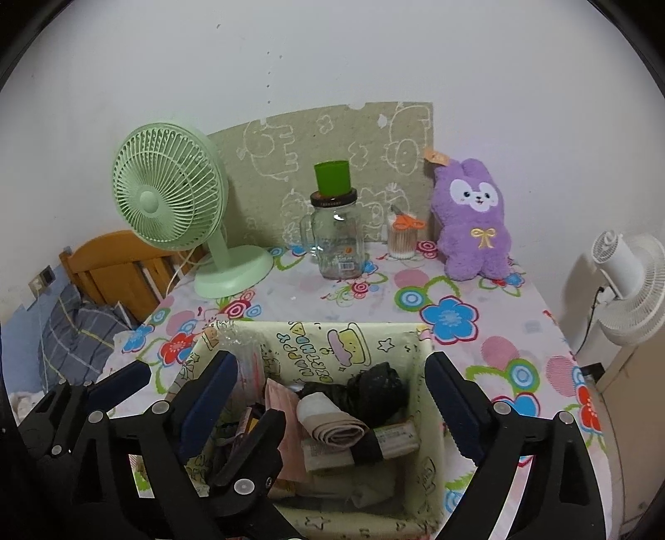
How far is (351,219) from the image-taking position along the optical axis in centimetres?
37.0

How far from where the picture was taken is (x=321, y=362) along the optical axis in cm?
21.8

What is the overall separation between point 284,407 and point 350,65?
0.510m

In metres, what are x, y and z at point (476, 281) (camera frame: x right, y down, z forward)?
(0.235, -0.006, 0.366)

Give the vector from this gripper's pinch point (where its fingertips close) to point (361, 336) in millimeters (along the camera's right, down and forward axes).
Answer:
(23, 3, 66)

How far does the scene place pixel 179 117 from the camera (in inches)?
15.74

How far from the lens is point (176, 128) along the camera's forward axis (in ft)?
0.779

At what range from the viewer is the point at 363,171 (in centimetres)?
44.5

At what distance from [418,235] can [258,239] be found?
1.145ft

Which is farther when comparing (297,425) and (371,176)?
(371,176)

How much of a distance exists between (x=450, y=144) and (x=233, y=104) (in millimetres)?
424

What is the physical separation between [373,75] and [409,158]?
17.2cm

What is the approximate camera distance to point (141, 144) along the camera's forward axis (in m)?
0.238

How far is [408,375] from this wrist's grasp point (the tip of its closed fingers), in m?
0.101

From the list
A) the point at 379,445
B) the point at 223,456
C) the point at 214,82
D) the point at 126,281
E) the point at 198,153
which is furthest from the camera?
the point at 126,281

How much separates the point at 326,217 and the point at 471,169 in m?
0.277

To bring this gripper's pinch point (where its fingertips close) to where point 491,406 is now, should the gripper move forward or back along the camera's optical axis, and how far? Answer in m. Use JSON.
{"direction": "back", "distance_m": 0.062}

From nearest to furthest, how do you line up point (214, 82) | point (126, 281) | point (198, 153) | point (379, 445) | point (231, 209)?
point (379, 445) → point (198, 153) → point (214, 82) → point (231, 209) → point (126, 281)

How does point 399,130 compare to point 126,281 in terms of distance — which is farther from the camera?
point 126,281

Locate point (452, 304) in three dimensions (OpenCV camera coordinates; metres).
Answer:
(0.173, 0.028, 0.333)

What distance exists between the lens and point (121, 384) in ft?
0.360

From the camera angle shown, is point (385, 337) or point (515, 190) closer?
point (385, 337)

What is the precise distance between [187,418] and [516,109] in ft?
1.975

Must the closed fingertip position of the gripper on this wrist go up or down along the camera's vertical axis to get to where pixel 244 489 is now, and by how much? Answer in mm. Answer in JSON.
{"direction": "down", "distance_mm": 28}

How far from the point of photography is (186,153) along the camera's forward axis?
0.846 ft

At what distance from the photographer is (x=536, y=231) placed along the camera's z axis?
0.435 metres

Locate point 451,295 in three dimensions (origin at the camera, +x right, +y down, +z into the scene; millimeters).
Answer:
(178, 16, 349)
